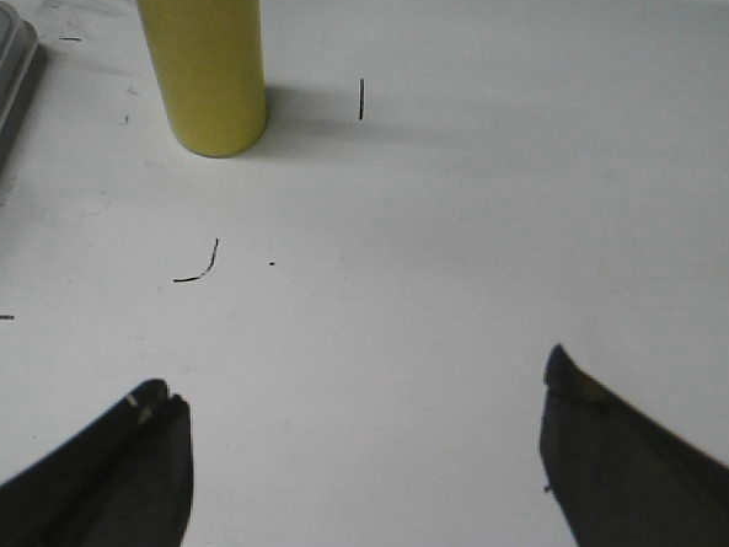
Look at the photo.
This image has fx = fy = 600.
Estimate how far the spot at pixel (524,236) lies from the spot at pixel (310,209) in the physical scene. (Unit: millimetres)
136 mm
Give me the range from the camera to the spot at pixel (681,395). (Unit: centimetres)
34.6 cm
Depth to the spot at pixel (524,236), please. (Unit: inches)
15.2 in
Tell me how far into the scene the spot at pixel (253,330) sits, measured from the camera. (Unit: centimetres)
33.7 cm
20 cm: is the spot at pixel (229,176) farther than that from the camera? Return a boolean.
True
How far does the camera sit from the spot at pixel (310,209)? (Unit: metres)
0.378 m
